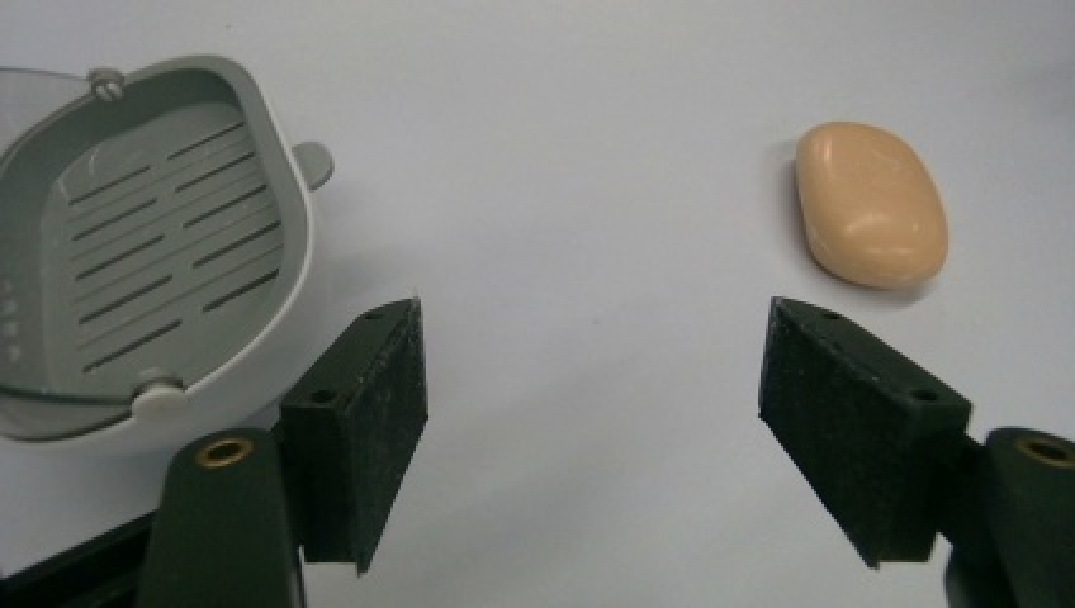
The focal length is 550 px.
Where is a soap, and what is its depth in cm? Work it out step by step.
Position in the image: (870, 206)
Edges: (803, 217), (935, 195)
Apparent size = sqrt((935 - 803)^2 + (217 - 195)^2) = 134 px
Real size: about 5.5 cm
Distance from the camera = focal length * real size / apparent size = 550 * 5.5 / 134 = 22.6 cm
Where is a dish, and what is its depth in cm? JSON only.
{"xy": [138, 290], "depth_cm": 14.8}
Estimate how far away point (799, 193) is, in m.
0.229
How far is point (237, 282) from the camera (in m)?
0.142
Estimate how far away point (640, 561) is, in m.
0.148
